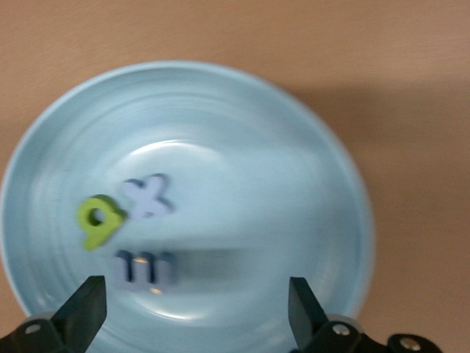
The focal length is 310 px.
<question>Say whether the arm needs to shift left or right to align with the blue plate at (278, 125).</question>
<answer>Right</answer>
